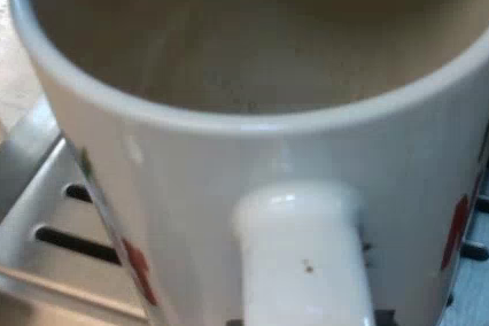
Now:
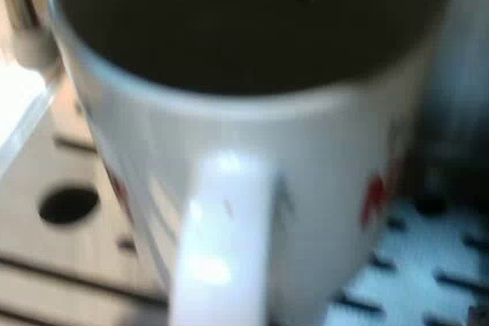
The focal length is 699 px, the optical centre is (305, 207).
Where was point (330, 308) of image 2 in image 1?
hidden
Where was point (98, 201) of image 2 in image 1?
hidden
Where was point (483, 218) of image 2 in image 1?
out of view
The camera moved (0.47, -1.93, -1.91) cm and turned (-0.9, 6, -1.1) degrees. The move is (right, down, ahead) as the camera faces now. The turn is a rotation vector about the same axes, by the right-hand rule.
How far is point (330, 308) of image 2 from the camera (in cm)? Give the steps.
In image 1: hidden, so can't triangulate
Estimated depth ≈ 20.7 cm
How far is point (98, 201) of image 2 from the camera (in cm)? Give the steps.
In image 1: hidden, so can't triangulate
Estimated depth ≈ 22.4 cm
